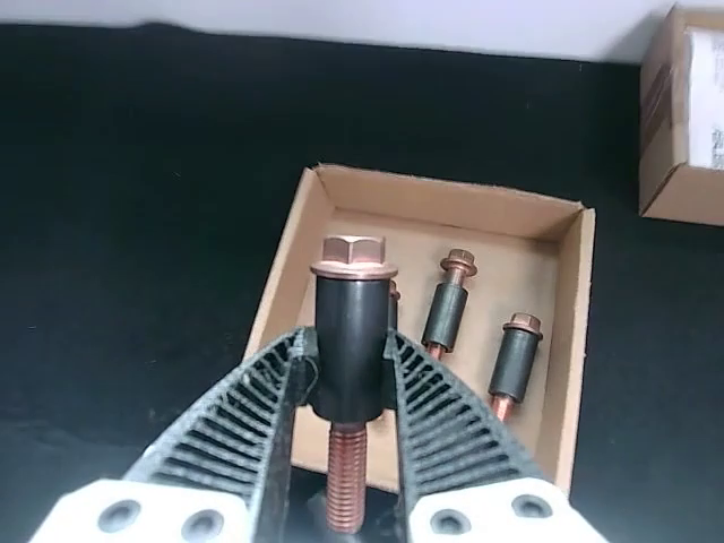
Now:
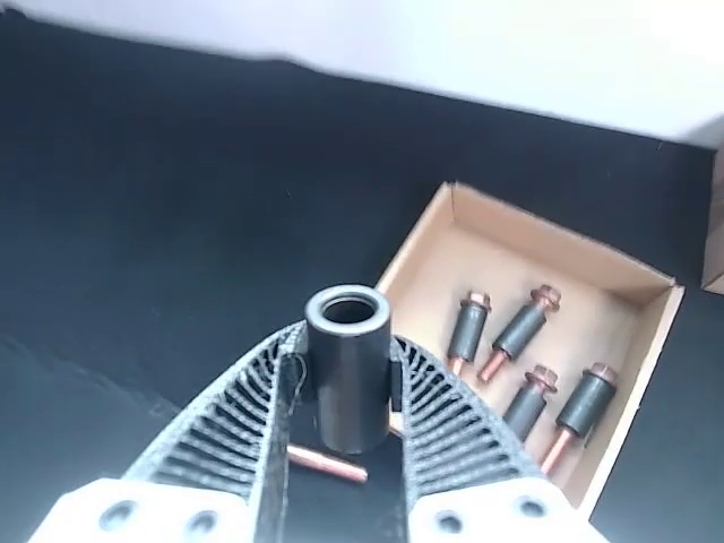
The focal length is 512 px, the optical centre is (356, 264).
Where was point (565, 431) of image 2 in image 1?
[501, 400]
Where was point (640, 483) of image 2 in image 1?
[594, 443]
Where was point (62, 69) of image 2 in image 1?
out of view
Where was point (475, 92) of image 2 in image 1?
[372, 33]
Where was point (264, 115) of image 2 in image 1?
[139, 88]
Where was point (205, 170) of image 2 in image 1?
[75, 156]
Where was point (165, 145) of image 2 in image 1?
[29, 134]
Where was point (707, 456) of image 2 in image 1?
[666, 402]
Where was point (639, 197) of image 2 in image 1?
[561, 125]
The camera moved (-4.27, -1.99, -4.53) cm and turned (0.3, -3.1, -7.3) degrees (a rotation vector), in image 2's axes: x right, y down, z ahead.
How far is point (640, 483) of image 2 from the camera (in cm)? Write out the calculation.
Same point in image 1: (594, 443)
Lens distortion: small
With the camera's turn undone = (594, 443) rotated by (-0.3, 3.1, 7.3) degrees = (603, 482)
Parallax in x = 603 − 640 = -37 px
Pixels from centre = 603 − 356 = 247 px
Depth = (focal length × move right − pixels from centre × move ahead) ÷ parallax = (512 × (-4.27) − 247 × (-4.53)) ÷ (-37) = (-2186.24 − (-1118.91)) ÷ (-37) = -1067.33 ÷ (-37) = 28.8 cm
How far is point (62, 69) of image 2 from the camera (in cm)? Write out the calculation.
Same point in image 1: out of view, so can't triangulate
Depth by eye ≈ 48.4 cm
